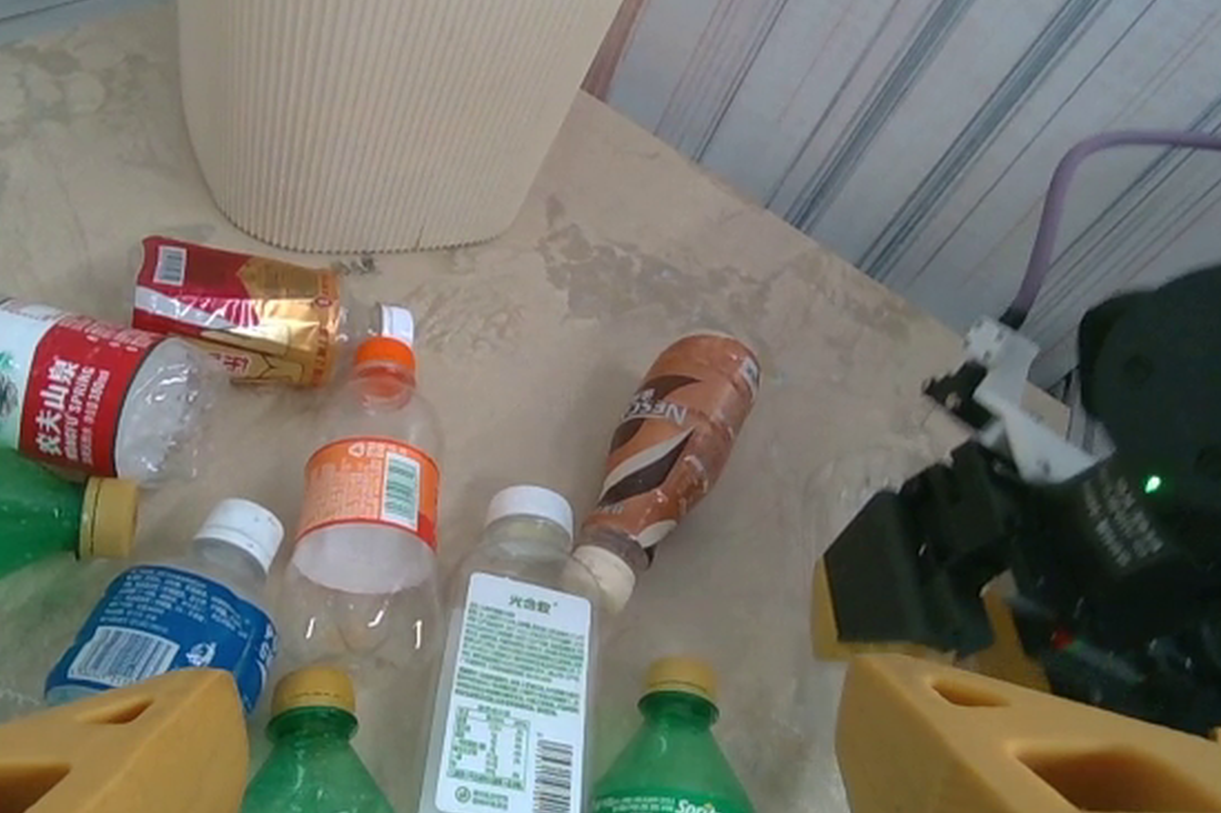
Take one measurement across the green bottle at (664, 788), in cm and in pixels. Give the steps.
Actual span: about 5.3 cm
Opposite edges: (596, 788), (742, 788)
Apparent span = 742 - 596 = 146 px
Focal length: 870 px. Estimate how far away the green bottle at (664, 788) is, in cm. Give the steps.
Depth = focal length * actual span / apparent span = 870 * 5.3 / 146 = 31.6 cm
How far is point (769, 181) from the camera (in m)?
0.76
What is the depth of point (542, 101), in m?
0.47
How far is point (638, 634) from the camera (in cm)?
40.6
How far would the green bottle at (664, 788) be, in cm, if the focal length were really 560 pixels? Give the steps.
Depth = focal length * actual span / apparent span = 560 * 5.3 / 146 = 20.3 cm
